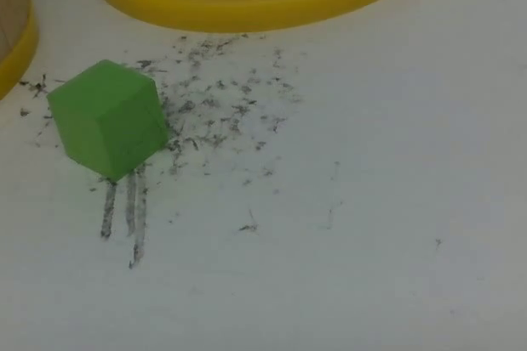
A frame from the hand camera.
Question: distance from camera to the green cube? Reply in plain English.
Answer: 12.5 inches from the camera.

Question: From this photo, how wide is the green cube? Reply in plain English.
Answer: Best guess: 1.9 inches.

